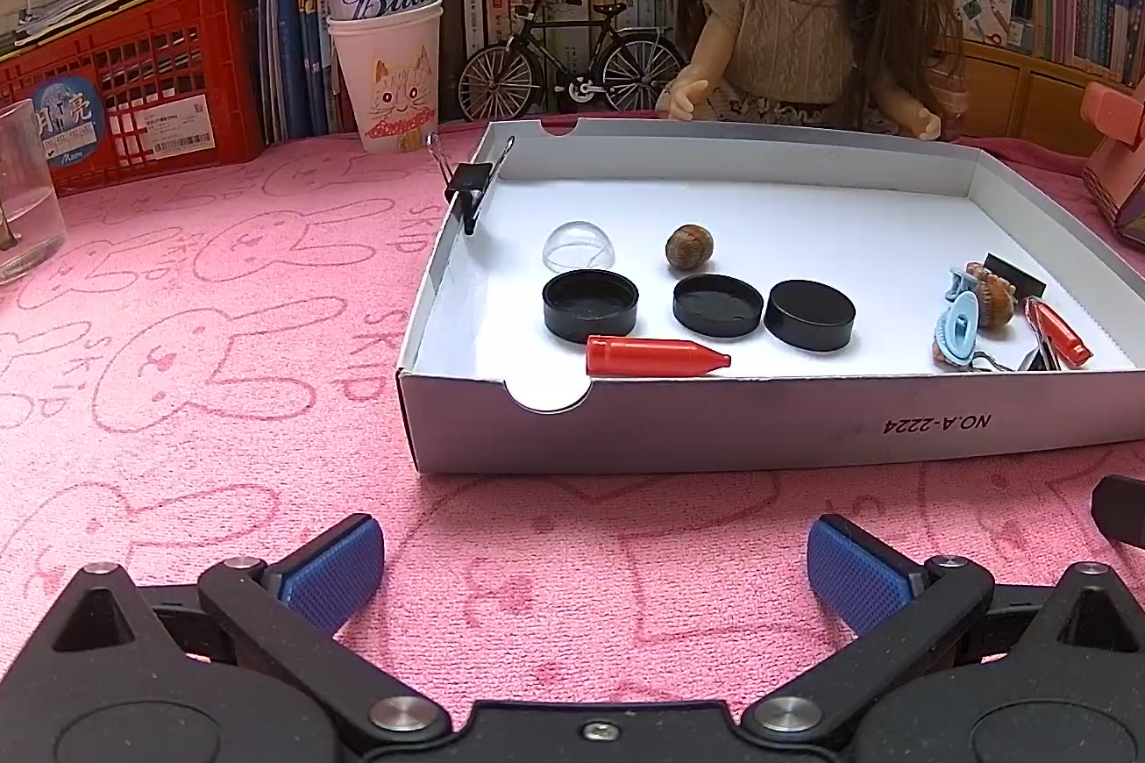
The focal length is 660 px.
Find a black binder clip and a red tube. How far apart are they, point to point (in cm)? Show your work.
Black binder clip: pixel (465, 183), depth ≈ 25.6 cm
Red tube: pixel (606, 353), depth ≈ 20.6 cm
Gap across the image ≈ 9.1 cm
Depth gap = 25.6 - 20.6 = 5.0 cm
Straight-line distance = √(gap across the image² + depth gap²) = √(9.1² + 5.0²) = 10.4 cm
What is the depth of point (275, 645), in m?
0.069
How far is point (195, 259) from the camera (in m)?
0.289
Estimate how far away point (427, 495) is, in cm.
17.1
